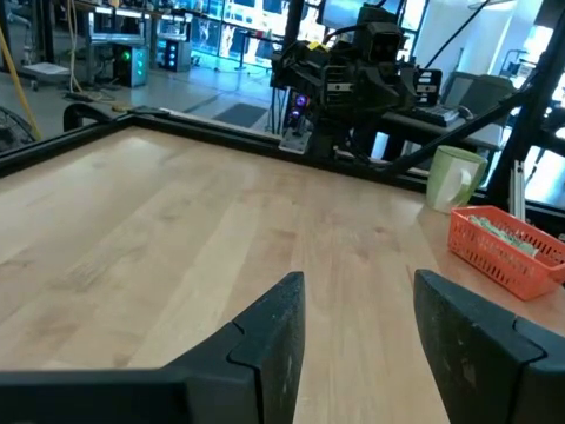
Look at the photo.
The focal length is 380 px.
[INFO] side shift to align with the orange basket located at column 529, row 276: Right by 230 mm.
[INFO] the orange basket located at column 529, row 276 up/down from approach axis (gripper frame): Down by 162 mm.
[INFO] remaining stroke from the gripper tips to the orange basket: 296 mm.
